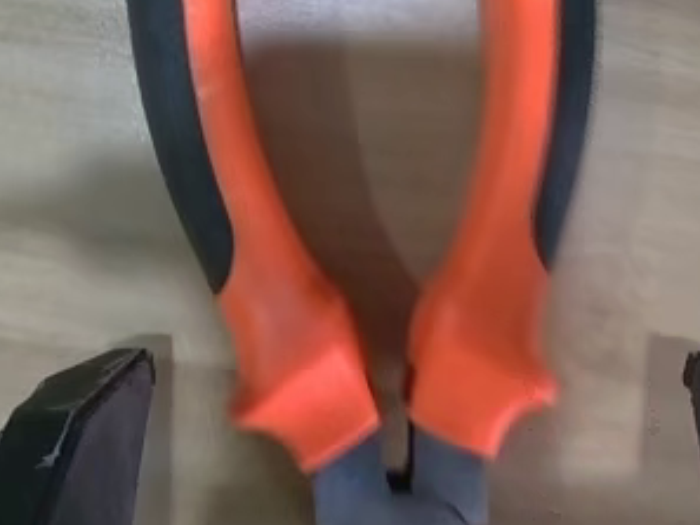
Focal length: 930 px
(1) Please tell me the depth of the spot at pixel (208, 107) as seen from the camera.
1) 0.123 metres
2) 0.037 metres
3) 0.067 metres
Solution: 1
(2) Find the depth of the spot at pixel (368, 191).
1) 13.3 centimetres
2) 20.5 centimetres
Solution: 1
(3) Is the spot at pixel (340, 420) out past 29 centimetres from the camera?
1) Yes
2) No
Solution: 2
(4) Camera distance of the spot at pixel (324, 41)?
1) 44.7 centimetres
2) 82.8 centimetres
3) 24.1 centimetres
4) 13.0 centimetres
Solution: 4
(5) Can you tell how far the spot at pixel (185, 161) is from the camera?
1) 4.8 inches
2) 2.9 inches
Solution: 1
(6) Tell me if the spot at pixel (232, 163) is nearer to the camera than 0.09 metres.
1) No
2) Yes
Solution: 1
